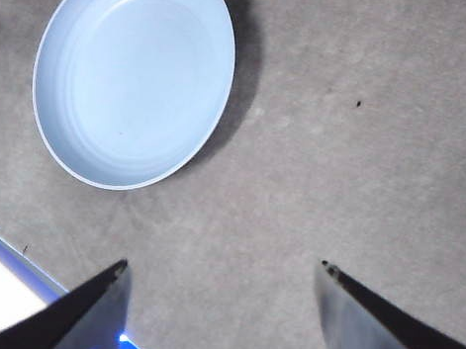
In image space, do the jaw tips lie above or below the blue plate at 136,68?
The jaw tips appear below the blue plate at 136,68 in the picture.
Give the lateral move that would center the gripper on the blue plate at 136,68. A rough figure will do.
About 8 cm to the left.
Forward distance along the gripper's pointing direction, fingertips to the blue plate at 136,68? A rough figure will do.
I'd say 29 cm.
